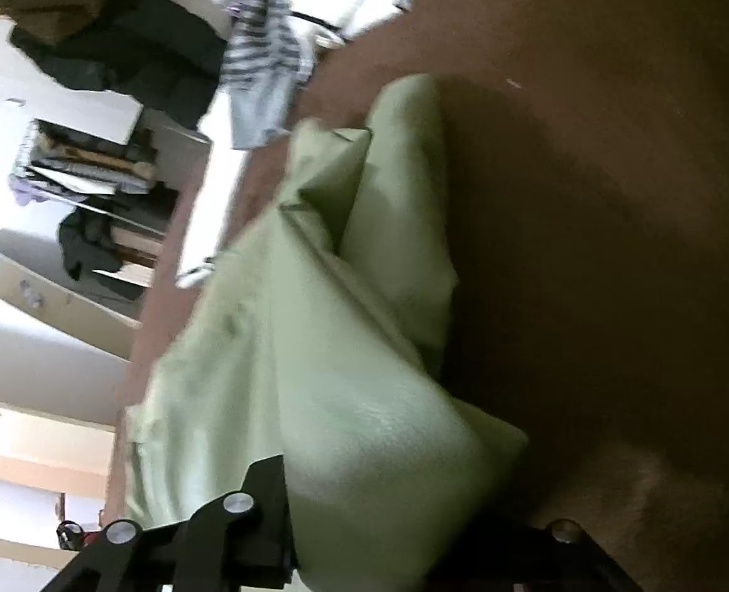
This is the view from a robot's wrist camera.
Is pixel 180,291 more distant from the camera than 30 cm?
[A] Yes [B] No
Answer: A
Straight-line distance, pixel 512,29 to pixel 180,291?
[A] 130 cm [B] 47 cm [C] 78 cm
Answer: B
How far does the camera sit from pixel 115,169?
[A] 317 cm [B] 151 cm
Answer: B
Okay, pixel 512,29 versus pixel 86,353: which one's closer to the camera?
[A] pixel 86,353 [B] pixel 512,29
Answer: B
